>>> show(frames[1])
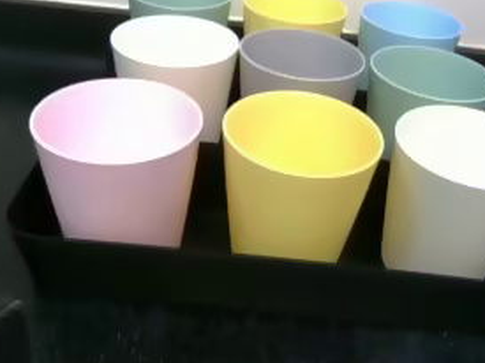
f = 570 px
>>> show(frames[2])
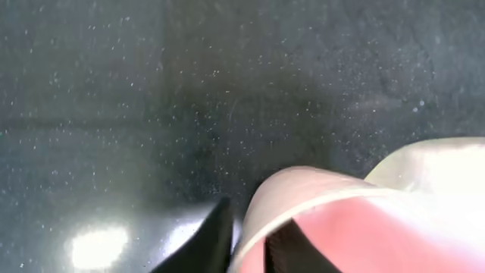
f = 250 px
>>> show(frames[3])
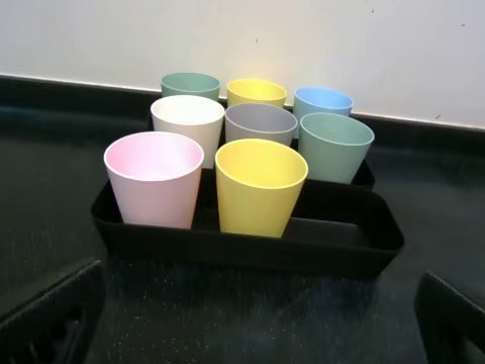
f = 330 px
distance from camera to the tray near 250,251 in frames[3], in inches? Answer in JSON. {"value_in": 10.7}
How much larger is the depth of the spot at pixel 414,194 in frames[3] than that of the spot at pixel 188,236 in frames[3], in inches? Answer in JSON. {"value_in": 6.2}
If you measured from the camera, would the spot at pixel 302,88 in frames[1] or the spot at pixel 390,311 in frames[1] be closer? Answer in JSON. {"value": "spot at pixel 390,311 in frames[1]"}
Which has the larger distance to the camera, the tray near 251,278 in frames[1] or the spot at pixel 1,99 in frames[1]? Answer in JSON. {"value": "spot at pixel 1,99 in frames[1]"}
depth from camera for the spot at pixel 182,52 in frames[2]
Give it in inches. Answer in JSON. {"value_in": 5.4}
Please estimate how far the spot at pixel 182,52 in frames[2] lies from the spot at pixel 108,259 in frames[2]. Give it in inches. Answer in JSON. {"value_in": 4.7}
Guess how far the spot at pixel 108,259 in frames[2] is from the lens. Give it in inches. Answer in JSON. {"value_in": 5.1}
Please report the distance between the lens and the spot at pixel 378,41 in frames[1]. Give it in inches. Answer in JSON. {"value_in": 16.3}
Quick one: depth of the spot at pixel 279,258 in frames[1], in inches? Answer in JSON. {"value_in": 10.4}
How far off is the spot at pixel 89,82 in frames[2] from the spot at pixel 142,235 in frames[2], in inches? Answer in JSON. {"value_in": 3.4}
